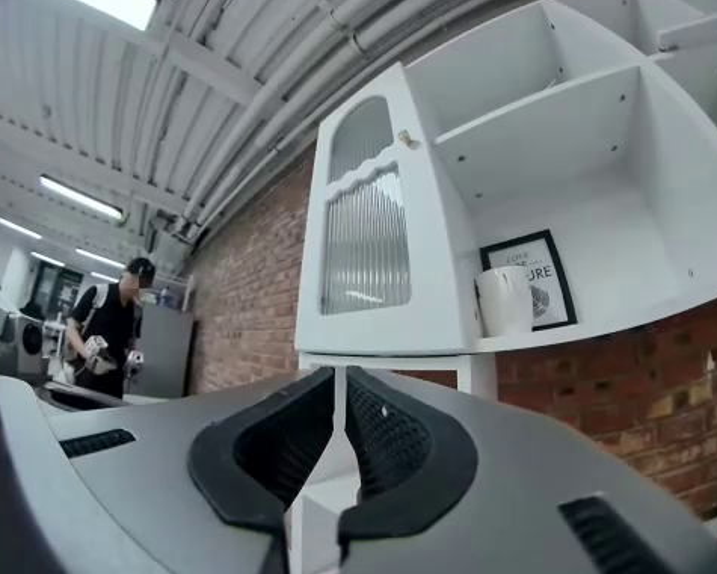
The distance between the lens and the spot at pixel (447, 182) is 35.1 cm.
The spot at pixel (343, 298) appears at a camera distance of 37.3 cm.
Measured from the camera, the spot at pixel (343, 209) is 42.6 cm away.
